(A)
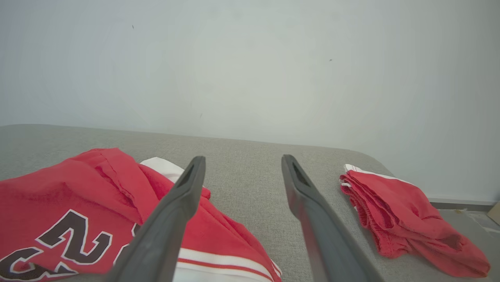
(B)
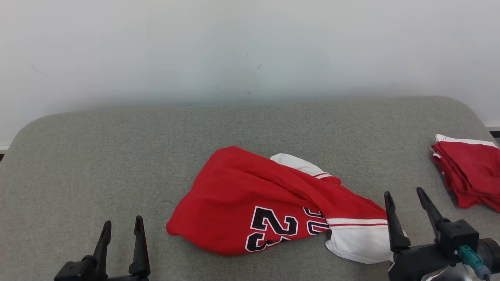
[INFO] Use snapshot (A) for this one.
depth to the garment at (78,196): 22.0 cm
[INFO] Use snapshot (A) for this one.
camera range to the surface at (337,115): 62.1 cm
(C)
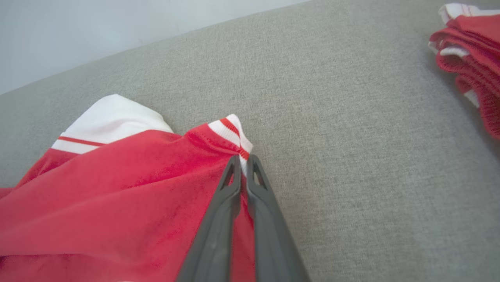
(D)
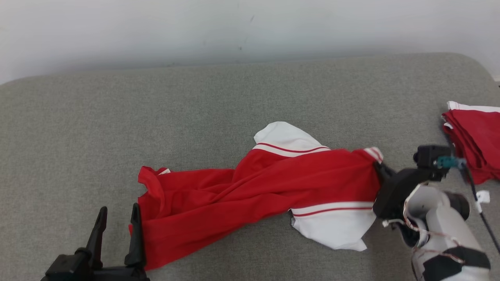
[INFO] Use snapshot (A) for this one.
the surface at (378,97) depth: 58.8 cm
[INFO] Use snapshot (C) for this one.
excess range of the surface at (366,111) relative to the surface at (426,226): 4.1 cm
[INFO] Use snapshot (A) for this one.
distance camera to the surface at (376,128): 63.6 cm
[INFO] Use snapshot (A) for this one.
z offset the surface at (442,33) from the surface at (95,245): 30.4 cm
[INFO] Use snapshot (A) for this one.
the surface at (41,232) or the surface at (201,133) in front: the surface at (41,232)
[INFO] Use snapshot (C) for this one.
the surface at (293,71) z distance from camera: 19.4 cm
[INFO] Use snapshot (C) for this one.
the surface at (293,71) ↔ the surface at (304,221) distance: 14.6 cm
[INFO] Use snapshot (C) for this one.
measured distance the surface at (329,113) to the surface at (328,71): 5.2 cm
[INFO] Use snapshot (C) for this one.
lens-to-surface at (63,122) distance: 23.6 cm
